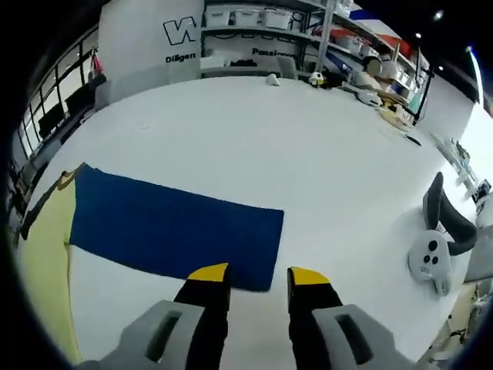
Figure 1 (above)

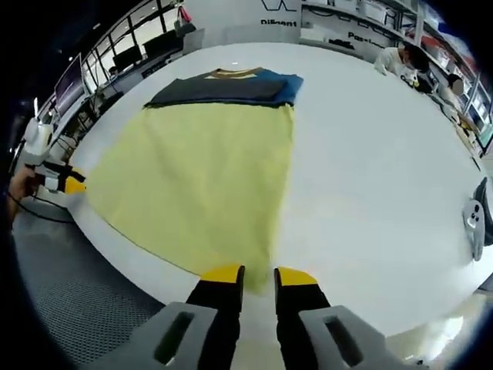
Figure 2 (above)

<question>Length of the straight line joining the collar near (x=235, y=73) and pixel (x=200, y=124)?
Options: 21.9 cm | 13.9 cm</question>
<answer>21.9 cm</answer>
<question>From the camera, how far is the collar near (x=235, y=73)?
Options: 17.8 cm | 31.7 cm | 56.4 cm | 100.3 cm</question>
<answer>31.7 cm</answer>
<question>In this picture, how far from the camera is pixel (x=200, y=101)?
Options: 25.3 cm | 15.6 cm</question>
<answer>25.3 cm</answer>
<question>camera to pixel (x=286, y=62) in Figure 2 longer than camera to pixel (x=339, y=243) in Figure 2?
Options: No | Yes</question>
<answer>Yes</answer>
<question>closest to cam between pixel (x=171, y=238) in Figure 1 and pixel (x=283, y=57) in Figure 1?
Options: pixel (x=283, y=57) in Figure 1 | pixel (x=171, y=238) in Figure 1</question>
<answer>pixel (x=171, y=238) in Figure 1</answer>
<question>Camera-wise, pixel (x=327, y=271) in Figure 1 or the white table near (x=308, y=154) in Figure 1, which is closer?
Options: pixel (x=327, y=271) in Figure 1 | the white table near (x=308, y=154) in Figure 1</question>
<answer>pixel (x=327, y=271) in Figure 1</answer>
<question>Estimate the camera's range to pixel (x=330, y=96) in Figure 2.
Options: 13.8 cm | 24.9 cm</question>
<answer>24.9 cm</answer>
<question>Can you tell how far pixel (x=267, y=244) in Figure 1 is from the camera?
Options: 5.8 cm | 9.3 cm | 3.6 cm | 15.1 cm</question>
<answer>15.1 cm</answer>
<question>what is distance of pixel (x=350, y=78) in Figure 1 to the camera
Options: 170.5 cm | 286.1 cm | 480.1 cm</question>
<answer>170.5 cm</answer>
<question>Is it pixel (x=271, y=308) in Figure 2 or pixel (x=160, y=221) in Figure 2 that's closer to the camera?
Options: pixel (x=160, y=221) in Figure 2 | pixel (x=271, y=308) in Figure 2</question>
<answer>pixel (x=271, y=308) in Figure 2</answer>
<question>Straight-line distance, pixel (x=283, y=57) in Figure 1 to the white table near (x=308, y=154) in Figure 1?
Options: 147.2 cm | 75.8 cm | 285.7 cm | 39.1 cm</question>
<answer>147.2 cm</answer>
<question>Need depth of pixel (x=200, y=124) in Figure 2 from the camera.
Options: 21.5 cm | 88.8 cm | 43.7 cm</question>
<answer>21.5 cm</answer>
